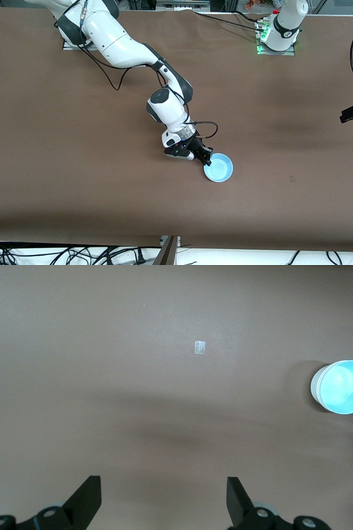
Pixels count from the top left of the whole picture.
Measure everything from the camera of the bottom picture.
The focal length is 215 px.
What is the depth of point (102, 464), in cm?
56.4
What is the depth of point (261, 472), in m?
0.559
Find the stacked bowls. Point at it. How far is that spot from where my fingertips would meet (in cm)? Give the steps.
Where the fingertips would meet: pixel (164, 480), depth: about 16.4 cm
Stacked bowls: pixel (336, 388), depth: about 51.0 cm
Forward = object depth - fingertip depth = 51.0 - 16.4 = 34.6 cm
Right of the fingertips: about 39.0 cm
Down from the fingertips: about -9.0 cm
Total distance = sqrt(forward^2 + right^2 + down^2) = sqrt(34.6^2 + 39.0^2 + (-9.0)^2) = 52.9 cm
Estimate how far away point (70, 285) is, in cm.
49.1
